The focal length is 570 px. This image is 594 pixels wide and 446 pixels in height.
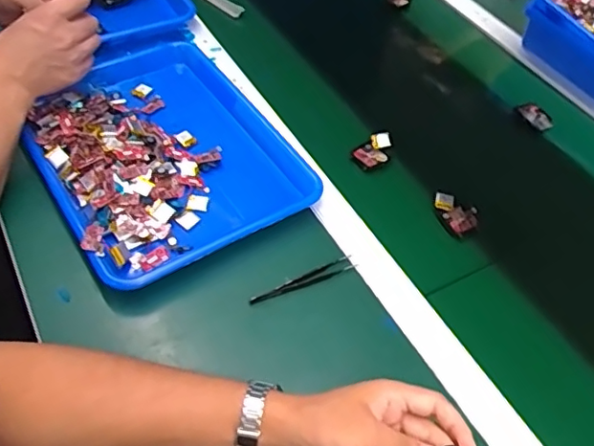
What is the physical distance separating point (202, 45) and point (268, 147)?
237 millimetres

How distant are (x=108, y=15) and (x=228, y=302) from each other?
1.671 ft

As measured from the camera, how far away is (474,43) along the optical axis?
1191 mm

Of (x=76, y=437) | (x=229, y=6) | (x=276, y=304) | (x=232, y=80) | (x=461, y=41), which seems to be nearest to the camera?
(x=76, y=437)

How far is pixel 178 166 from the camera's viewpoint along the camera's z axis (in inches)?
24.77

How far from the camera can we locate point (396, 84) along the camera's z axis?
6.578ft

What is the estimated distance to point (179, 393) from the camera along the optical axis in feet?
1.380

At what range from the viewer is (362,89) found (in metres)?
2.015

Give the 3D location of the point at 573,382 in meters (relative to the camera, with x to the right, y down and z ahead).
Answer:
(0.259, 0.149, 0.534)

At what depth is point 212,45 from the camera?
0.790 metres

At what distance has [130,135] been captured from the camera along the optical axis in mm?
636

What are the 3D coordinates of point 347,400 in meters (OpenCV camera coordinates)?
(0.037, 0.131, 0.421)

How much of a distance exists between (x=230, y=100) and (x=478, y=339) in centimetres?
39.7

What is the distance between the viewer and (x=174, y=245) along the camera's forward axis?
57.0 cm

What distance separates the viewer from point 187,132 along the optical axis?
2.177 feet

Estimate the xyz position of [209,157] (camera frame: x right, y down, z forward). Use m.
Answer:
(-0.098, -0.073, 0.639)

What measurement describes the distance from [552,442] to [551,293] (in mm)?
807

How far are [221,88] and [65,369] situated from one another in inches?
16.32

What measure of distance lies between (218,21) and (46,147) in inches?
13.57

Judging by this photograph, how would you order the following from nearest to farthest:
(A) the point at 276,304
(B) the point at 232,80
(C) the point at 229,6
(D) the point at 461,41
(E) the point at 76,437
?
(E) the point at 76,437 → (A) the point at 276,304 → (B) the point at 232,80 → (C) the point at 229,6 → (D) the point at 461,41

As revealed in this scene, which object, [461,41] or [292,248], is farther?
[461,41]

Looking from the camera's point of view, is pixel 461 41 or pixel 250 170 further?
pixel 461 41

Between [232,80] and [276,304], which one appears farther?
[232,80]
